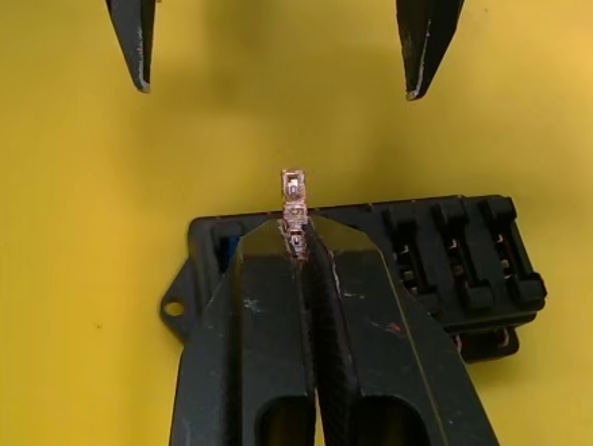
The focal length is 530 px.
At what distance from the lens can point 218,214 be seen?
0.536 feet

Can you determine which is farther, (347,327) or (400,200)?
(400,200)

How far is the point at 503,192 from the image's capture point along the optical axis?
0.623ft

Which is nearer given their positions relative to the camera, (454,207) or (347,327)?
(347,327)

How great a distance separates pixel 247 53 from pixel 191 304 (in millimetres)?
96

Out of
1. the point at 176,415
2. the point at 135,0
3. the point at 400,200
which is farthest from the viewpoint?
the point at 400,200

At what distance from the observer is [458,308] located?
157 mm

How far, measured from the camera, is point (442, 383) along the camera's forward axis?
64 millimetres

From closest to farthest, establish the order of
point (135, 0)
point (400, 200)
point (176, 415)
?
point (176, 415)
point (135, 0)
point (400, 200)

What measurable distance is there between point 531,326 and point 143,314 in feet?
0.393

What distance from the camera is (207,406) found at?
0.061 meters

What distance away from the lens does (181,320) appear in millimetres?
141

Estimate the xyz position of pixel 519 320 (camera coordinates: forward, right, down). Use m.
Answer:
(0.163, 0.065, 0.029)

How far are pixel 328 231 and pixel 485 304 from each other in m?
0.086

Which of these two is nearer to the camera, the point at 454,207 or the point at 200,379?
the point at 200,379

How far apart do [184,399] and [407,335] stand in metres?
0.028

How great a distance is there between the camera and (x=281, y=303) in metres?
0.069

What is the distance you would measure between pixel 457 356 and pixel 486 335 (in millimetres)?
107

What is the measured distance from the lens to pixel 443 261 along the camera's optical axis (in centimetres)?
16.1

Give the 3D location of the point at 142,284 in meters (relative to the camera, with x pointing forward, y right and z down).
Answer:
(0.150, -0.044, 0.018)

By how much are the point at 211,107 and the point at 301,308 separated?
122 millimetres

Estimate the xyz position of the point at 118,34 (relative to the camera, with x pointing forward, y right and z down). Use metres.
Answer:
(0.124, -0.044, -0.047)

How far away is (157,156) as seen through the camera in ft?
0.543
